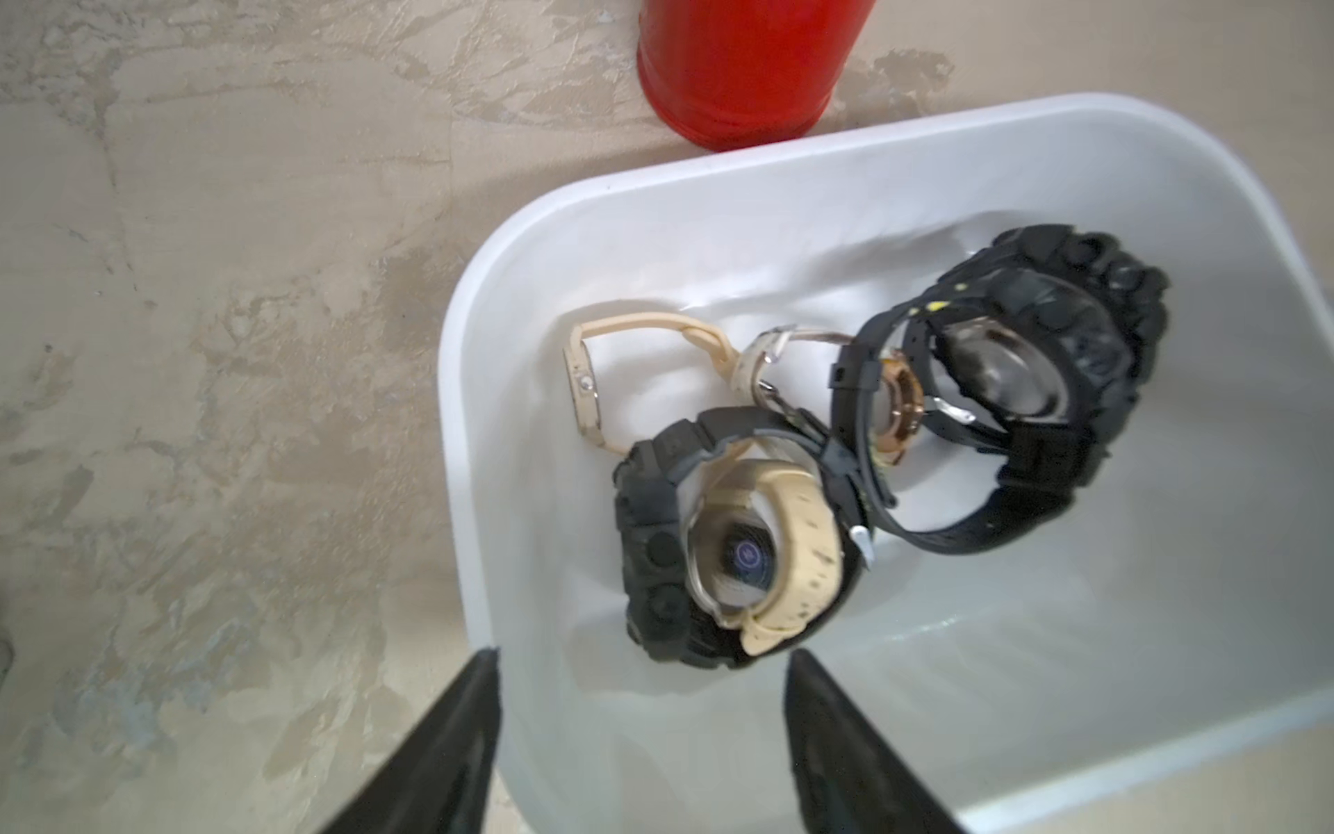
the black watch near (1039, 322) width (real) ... 7 cm
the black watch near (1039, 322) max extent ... 11 cm
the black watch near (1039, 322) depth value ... 13 cm
